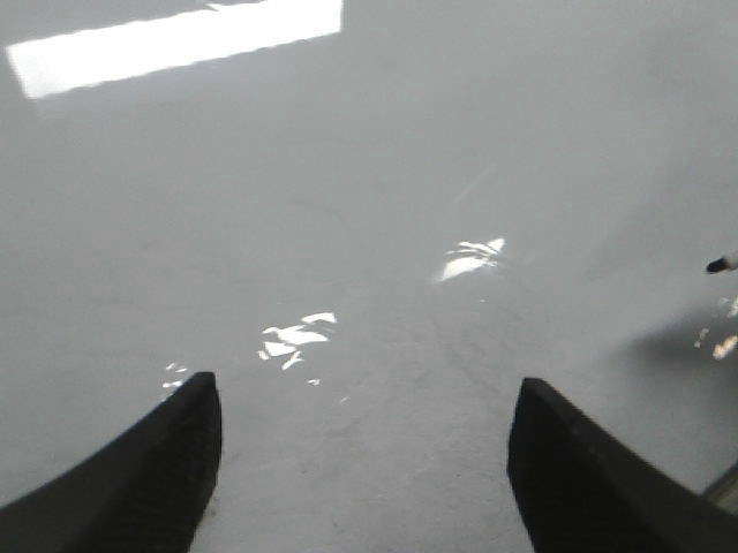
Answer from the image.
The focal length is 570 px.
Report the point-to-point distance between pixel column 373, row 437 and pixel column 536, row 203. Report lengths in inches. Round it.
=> It comes to 5 inches.
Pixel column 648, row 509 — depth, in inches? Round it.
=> I'd estimate 3 inches.
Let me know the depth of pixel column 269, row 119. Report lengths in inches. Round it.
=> It's roughly 9 inches from the lens.
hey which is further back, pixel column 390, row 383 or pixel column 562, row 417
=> Pixel column 390, row 383 lies farther out.
